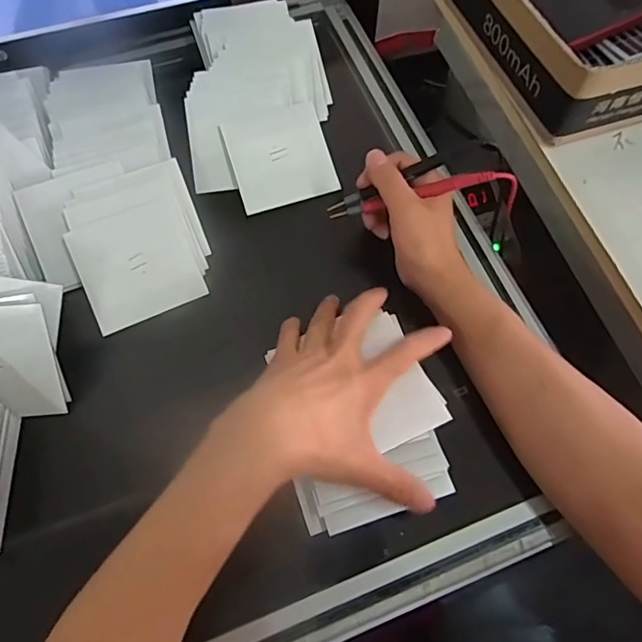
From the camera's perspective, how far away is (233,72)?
482 millimetres

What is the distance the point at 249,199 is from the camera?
0.47 metres

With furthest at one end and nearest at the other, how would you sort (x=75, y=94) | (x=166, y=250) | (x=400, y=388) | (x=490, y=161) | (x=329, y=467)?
(x=490, y=161) > (x=75, y=94) > (x=166, y=250) > (x=400, y=388) > (x=329, y=467)

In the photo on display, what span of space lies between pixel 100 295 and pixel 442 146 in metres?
0.49

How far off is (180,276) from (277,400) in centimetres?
19.1

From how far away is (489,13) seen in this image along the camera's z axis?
0.43 meters

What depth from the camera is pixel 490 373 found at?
0.38 meters

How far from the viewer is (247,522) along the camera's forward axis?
0.927 ft

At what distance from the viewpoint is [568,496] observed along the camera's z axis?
34.8 cm

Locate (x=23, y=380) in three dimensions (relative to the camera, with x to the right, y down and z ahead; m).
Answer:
(-0.215, 0.040, 0.386)

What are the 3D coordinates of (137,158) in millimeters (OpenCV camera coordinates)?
(-160, -145, 449)

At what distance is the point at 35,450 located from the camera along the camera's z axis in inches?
16.71

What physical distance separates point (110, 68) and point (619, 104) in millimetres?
459

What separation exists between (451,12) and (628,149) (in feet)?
0.68

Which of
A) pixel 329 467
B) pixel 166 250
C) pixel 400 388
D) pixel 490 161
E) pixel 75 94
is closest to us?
pixel 329 467

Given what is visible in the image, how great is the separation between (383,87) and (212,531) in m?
0.45

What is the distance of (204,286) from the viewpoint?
17.28 inches

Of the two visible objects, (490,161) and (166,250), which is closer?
(166,250)

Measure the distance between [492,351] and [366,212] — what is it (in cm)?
14.3

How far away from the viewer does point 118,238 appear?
1.419 feet

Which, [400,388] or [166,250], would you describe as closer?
[400,388]

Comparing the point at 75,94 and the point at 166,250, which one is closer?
the point at 166,250

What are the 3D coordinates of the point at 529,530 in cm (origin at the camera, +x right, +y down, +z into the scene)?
(13.9, 13.7, 36.9)
